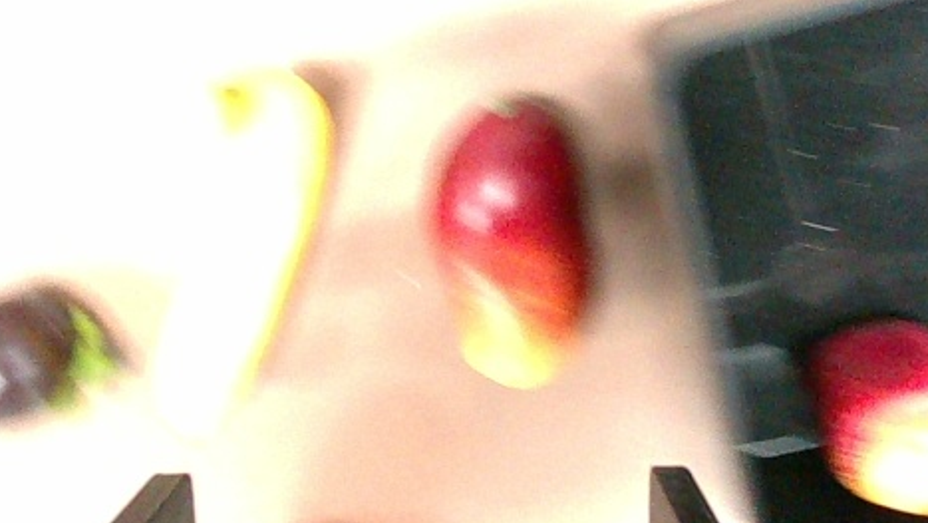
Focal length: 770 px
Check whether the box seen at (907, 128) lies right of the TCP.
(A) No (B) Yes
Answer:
(B)
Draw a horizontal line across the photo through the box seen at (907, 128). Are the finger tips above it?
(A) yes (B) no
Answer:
(B)
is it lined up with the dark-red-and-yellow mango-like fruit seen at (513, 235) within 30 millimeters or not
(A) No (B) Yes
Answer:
(A)
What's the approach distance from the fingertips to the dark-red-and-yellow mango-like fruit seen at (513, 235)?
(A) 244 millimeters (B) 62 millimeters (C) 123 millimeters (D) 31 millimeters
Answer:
(C)
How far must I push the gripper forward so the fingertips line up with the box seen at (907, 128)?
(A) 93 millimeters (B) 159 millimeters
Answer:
(B)
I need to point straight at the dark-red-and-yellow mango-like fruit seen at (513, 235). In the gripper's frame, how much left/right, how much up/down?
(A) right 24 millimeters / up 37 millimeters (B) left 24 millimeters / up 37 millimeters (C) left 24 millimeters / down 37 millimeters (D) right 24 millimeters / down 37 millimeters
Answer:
(A)
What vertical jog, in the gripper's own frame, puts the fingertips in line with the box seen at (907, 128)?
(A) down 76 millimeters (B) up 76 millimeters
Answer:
(B)
